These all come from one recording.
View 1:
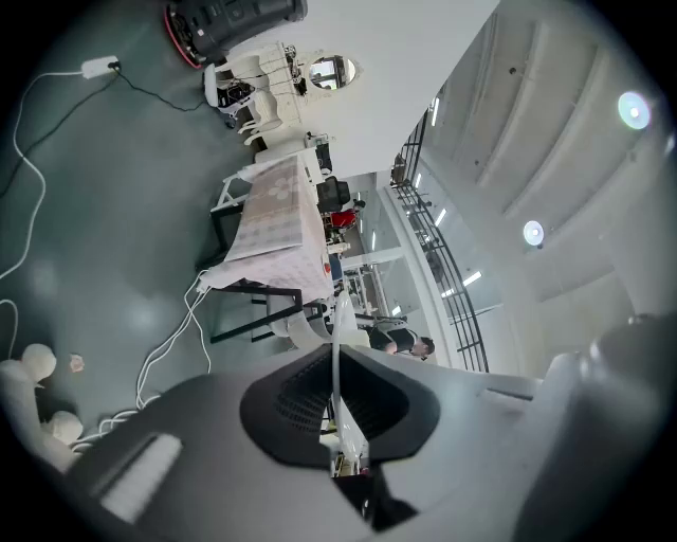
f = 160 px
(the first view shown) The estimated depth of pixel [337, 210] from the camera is 225cm.
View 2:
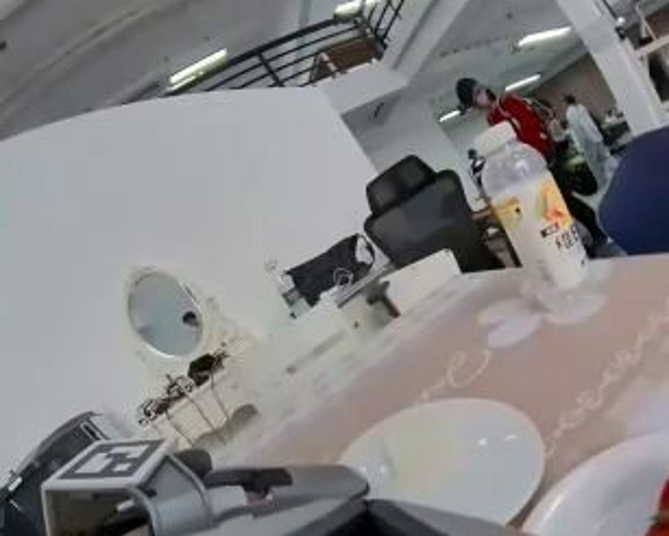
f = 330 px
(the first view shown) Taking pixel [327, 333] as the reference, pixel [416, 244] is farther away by 266cm.
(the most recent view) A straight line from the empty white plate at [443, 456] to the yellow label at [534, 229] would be 22cm long.
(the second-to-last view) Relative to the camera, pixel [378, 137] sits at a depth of 204cm.
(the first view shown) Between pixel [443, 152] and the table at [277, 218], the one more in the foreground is the table at [277, 218].
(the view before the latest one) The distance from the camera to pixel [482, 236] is 372cm.
